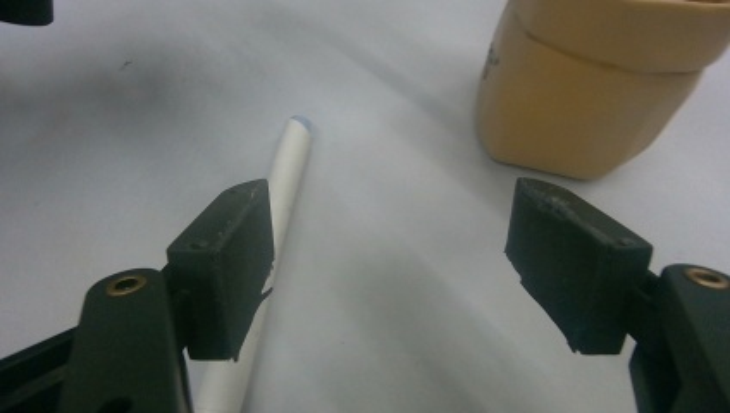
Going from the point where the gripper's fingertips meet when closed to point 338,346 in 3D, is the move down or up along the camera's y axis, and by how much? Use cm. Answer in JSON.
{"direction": "down", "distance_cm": 3.9}

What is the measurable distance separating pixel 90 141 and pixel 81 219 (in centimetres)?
4.4

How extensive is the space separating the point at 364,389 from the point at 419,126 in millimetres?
115

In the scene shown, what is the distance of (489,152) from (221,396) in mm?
133

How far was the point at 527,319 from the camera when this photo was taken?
126 millimetres

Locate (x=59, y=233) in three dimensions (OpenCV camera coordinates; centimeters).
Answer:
(-12.1, 1.1, 14.7)

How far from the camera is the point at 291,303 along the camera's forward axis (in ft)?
0.426

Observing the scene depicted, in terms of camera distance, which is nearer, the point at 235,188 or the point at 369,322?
the point at 235,188

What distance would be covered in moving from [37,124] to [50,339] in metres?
0.170

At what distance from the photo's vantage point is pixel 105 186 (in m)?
0.159

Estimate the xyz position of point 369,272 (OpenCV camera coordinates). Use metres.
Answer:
(0.002, 0.024, 0.136)

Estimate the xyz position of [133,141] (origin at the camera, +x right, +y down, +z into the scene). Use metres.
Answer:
(-0.107, -0.030, 0.172)

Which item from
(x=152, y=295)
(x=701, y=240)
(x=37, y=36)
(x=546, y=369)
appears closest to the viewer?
(x=152, y=295)

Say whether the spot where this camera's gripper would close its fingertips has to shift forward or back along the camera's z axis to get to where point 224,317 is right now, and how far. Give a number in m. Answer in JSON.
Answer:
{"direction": "back", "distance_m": 0.042}

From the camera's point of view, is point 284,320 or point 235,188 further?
point 284,320

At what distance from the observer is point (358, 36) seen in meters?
0.216

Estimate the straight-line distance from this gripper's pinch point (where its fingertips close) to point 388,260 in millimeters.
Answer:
30

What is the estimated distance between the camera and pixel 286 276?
0.136 meters

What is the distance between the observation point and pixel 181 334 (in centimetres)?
6.5

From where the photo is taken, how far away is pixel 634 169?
162 millimetres

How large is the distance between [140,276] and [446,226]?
4.23 inches

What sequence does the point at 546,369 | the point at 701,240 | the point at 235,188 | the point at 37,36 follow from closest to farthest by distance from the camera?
the point at 235,188
the point at 546,369
the point at 701,240
the point at 37,36

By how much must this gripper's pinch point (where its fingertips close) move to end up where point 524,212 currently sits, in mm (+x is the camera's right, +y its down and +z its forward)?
(31, -5, -20)

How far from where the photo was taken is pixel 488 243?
14.2 centimetres

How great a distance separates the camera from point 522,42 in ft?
0.403

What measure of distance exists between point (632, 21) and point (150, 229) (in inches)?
6.77

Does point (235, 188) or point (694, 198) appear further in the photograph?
point (694, 198)
